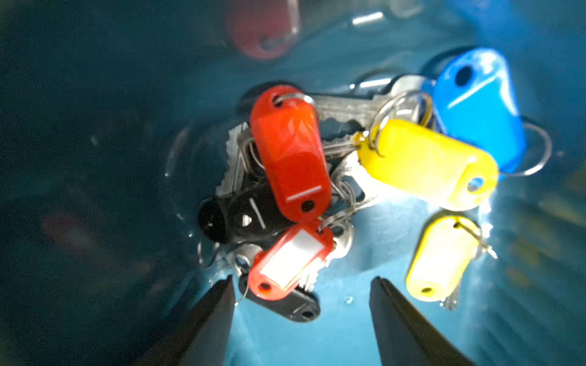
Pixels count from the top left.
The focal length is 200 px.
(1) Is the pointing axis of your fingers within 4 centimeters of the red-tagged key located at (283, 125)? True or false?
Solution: false
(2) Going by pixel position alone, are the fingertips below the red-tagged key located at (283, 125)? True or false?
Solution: true
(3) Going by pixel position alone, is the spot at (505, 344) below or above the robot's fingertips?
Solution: below
